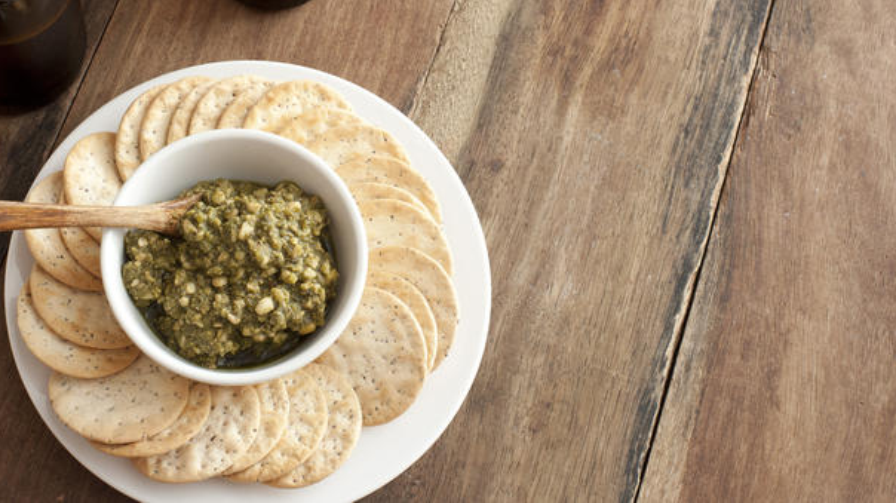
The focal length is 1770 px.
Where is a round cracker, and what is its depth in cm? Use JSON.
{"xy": [381, 356], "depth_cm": 64.7}
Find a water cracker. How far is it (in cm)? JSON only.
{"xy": [171, 431], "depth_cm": 63.0}
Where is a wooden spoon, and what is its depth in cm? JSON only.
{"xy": [86, 215], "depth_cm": 60.6}
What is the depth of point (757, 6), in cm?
79.1
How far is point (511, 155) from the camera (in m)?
0.754
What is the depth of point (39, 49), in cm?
68.9
